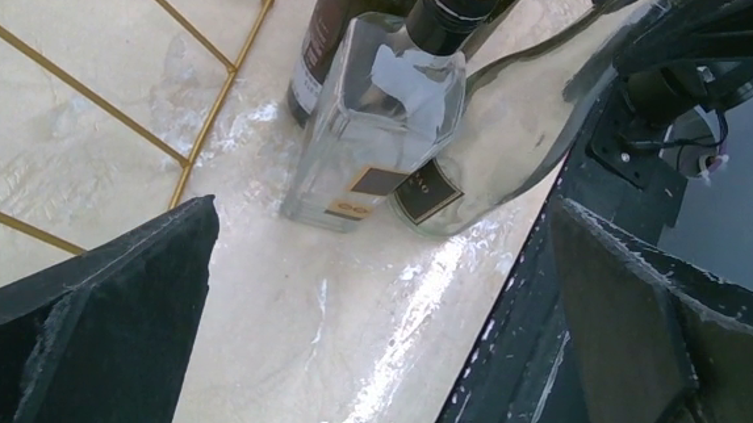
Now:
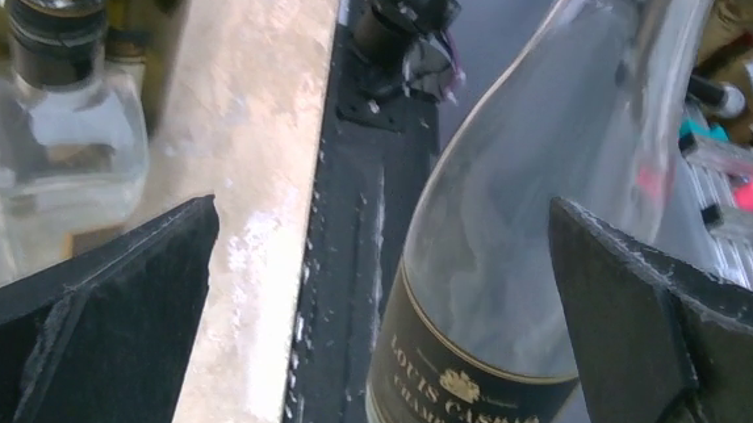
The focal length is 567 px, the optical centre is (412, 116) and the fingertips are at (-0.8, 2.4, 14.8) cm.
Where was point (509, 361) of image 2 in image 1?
out of view
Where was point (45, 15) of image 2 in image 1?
out of view
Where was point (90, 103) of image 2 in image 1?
[442, 68]
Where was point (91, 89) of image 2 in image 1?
[449, 58]
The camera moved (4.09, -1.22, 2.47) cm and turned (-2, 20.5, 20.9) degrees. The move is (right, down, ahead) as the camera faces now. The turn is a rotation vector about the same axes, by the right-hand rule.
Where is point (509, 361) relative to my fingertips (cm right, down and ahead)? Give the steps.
In image 1: out of view, so can't triangulate
Estimated depth ≈ 17.6 cm
Right of the camera = (x - centre x) · depth / focal length = (509 - 412) · 17.6 / 567 = 3.0 cm
Down from the camera = (y - centre y) · depth / focal length = (361 - 116) · 17.6 / 567 = 7.6 cm
Offset = (right, down, depth) - fingertips = (3.0, 7.6, 17.6) - (-0.8, 2.4, 14.8) = (3.8, 5.2, 2.8) cm
Between the fingers? no
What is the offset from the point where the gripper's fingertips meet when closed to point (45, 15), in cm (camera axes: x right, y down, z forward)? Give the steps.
In image 1: out of view, so can't triangulate
Estimated depth ≈ 17.6 cm
Right of the camera ≈ -11.6 cm
Down from the camera ≈ -3.2 cm
Offset = (right, down, depth) - fingertips = (-11.6, -3.2, 17.6) - (-0.8, 2.4, 14.8) = (-10.8, -5.6, 2.8) cm
Between the fingers? no
